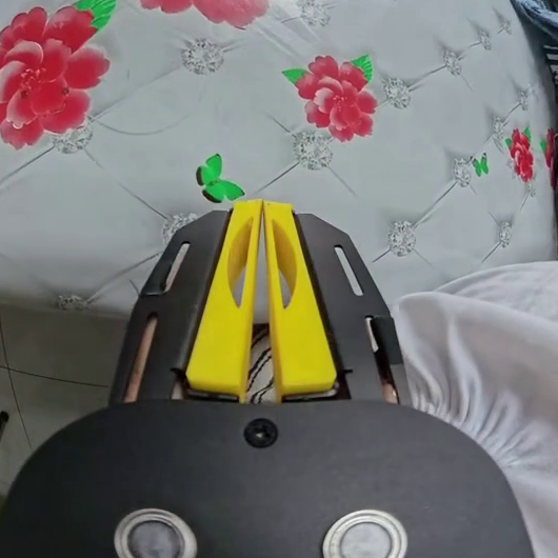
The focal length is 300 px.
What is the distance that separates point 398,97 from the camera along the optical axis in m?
0.233

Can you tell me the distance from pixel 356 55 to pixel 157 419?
29.3 centimetres

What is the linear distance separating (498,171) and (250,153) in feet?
1.069

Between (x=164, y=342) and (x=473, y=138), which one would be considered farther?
(x=473, y=138)

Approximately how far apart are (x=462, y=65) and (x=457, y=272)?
0.821 ft

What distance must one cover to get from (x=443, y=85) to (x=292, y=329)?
33.1 centimetres

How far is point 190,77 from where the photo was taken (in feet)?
0.583

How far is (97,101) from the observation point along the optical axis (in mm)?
162

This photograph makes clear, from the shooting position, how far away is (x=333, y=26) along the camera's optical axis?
0.649 ft

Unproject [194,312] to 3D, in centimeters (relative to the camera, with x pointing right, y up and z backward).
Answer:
(-2.3, -0.9, -7.9)

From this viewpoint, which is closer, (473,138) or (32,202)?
(32,202)

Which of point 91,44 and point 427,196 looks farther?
point 427,196

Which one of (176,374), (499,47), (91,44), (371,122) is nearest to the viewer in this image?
(176,374)

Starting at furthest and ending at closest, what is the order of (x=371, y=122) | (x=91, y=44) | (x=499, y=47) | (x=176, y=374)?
1. (x=499, y=47)
2. (x=371, y=122)
3. (x=91, y=44)
4. (x=176, y=374)

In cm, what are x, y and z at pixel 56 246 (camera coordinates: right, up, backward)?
(-16.0, 1.4, -17.6)

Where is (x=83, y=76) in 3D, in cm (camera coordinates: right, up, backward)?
(-14.8, 14.2, -15.4)

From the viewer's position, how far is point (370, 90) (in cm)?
22.2

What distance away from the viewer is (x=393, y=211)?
25.3 cm

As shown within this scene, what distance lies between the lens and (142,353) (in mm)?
71

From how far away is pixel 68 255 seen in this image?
7.12 inches

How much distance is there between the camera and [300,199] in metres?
0.221

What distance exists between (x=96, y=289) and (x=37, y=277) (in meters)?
0.049

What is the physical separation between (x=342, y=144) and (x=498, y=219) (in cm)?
25.0
